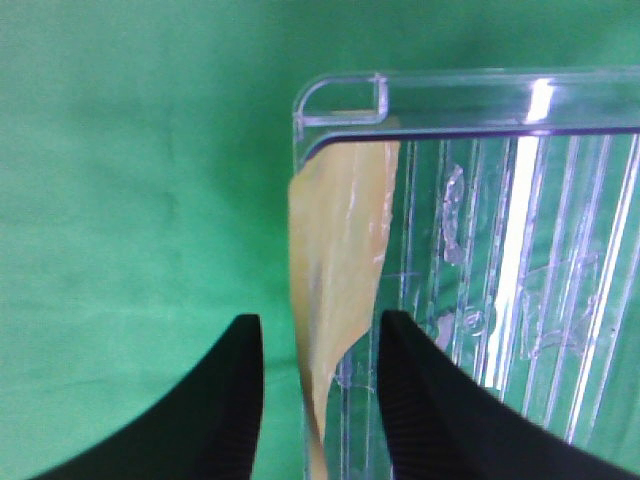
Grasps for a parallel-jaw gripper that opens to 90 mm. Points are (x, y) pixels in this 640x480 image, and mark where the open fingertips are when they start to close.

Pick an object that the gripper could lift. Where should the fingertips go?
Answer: [[237, 260], [383, 258]]

